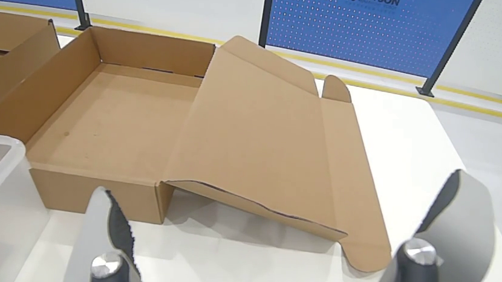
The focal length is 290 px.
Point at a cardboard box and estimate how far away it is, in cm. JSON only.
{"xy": [123, 112], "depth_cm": 42.7}
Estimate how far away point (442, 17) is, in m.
2.085
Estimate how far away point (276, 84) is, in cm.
48.6
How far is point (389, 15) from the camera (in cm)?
212.4
